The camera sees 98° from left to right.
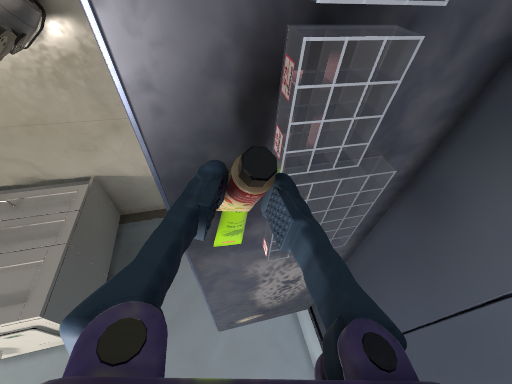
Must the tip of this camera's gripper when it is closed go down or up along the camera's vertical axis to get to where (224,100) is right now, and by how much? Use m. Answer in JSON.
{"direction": "up", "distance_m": 0.074}

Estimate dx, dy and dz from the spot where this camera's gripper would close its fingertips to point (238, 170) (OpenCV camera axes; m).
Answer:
(-0.002, -0.008, -0.027)

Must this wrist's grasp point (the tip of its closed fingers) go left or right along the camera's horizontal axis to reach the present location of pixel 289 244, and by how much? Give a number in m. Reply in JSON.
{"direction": "right", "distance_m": 0.023}

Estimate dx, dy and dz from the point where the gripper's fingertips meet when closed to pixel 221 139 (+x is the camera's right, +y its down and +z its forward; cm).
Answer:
(-2.7, -4.8, 7.6)

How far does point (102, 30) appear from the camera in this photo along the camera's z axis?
0.14 meters

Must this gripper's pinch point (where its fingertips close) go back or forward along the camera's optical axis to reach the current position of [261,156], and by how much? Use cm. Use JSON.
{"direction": "back", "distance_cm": 3.3}

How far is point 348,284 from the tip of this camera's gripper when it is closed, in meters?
0.08

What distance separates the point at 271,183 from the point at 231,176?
0.068 ft

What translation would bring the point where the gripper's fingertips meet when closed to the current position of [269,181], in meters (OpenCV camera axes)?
(0.013, -0.003, -0.022)

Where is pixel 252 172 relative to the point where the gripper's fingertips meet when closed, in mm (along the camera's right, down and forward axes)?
(5, -6, -36)

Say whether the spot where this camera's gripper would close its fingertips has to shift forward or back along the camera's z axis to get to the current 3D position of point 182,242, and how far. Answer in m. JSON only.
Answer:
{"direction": "back", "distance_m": 0.054}

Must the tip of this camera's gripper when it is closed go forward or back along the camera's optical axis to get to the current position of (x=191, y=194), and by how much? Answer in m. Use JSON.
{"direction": "back", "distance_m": 0.034}

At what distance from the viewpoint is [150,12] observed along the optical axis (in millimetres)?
134

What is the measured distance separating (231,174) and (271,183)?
0.02 m

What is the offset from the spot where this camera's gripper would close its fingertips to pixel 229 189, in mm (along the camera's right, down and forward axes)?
(-9, 1, -11)

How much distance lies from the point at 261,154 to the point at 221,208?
91 millimetres

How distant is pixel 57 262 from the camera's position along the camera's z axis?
98.0 centimetres

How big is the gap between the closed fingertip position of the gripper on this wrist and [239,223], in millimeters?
153

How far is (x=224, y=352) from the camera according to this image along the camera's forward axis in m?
1.14

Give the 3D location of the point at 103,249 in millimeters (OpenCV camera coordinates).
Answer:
(-939, 354, 1355)
